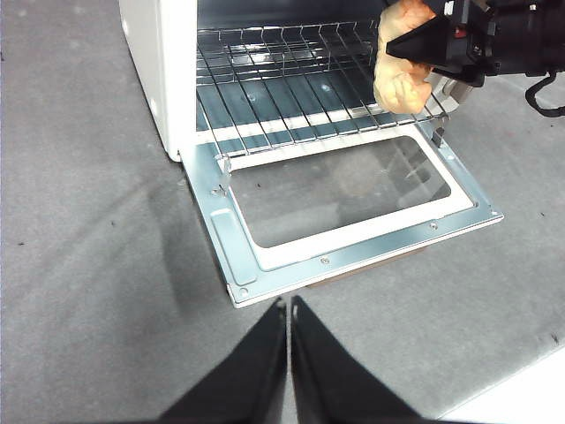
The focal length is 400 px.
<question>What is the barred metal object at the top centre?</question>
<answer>It is a wire rack.</answer>
<question>Please report the distance between the lens and point (100,254).</question>
<answer>That's 34.3 cm.</answer>
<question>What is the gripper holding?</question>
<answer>A bread-like, golden-brown item</answer>
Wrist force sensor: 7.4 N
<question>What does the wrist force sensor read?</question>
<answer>The wrist force sensor reads 7.4 N.</answer>
<question>I need to know which is nearer the camera, point (508,127) or the open door @ (345,257).</question>
<answer>The open door @ (345,257), by the look of it.</answer>
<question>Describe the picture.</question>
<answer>A black gripper holds a golden-brown, bread-like item beside the wire rack of a white toaster oven with its glass door open, on a dark grey surface.</answer>
